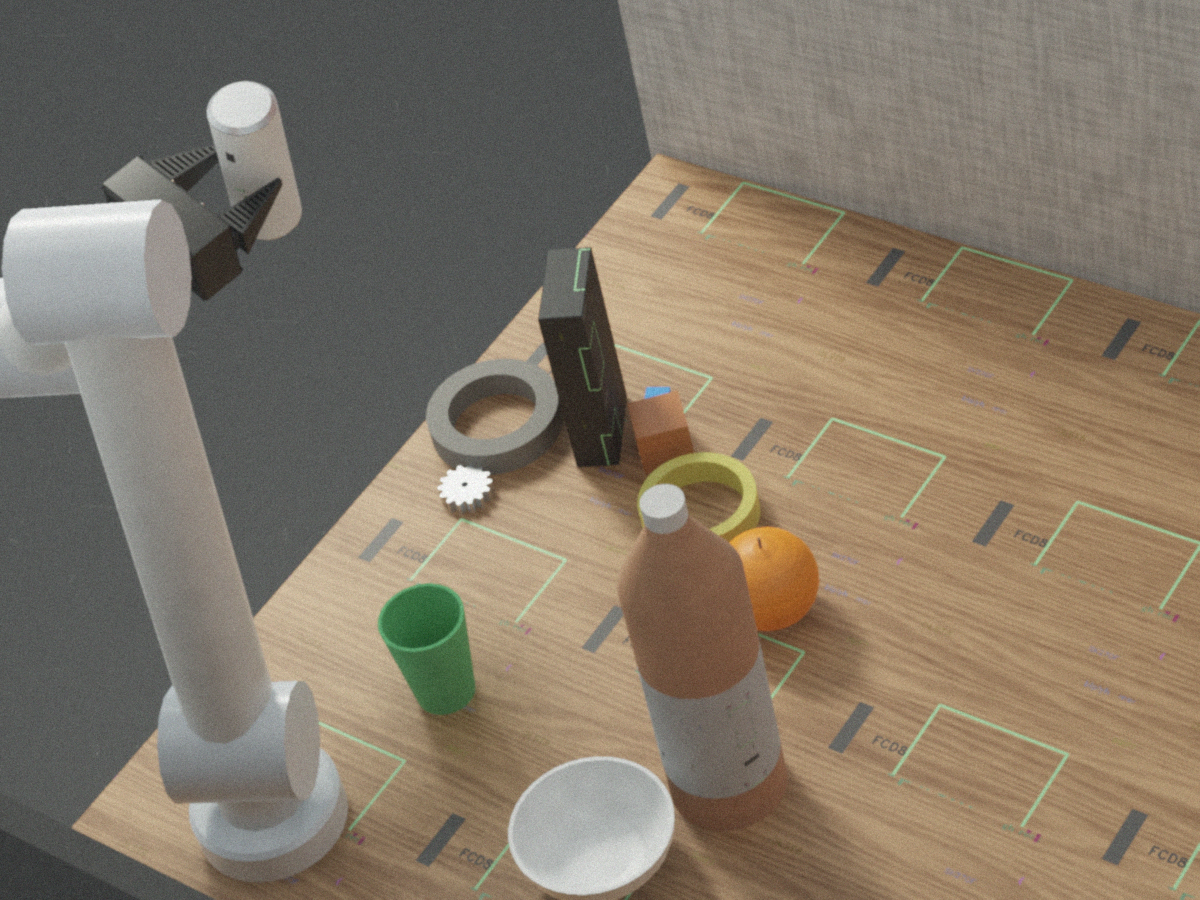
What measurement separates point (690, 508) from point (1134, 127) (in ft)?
1.529

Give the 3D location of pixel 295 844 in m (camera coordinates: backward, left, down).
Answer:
(-2.079, 0.225, 0.291)

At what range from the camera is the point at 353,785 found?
2.150 m

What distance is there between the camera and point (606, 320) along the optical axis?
91.10 inches

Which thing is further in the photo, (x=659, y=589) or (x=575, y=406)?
(x=575, y=406)

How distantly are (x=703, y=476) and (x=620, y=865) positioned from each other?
0.382 m

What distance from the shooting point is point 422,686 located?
2153 millimetres

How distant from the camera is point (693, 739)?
1.984m

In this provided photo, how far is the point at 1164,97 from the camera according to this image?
2195 mm

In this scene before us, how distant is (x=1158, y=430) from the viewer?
225.6 cm

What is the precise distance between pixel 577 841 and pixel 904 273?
634 mm

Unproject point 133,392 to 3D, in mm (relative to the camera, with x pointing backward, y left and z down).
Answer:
(-1852, 306, -38)

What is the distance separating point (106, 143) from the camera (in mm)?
4133

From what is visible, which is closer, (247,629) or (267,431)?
(247,629)

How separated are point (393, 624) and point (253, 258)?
1809mm

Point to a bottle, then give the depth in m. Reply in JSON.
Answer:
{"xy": [701, 667], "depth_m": 1.926}

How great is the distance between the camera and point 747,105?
248.6 cm

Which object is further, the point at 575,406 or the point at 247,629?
the point at 575,406

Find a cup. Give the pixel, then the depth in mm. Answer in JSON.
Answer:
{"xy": [430, 645], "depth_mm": 2113}
